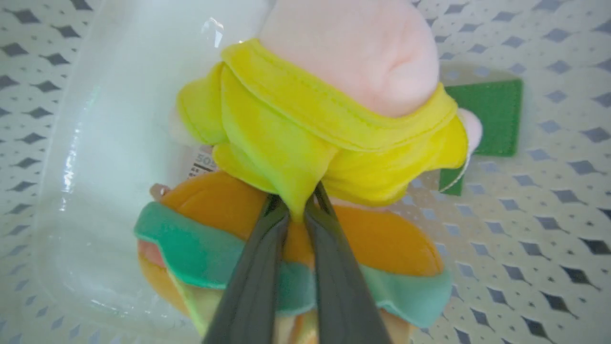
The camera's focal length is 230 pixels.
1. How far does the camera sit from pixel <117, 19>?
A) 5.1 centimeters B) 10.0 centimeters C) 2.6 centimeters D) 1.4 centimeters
B
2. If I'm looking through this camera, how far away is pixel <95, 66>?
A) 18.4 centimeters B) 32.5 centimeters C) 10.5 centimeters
C
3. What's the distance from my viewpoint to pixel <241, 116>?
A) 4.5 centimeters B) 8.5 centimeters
B
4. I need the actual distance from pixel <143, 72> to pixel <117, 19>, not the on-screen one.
2.4 centimeters.
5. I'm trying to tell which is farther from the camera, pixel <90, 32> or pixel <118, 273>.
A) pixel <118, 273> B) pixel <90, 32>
A
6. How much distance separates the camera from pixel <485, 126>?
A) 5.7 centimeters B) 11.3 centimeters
B
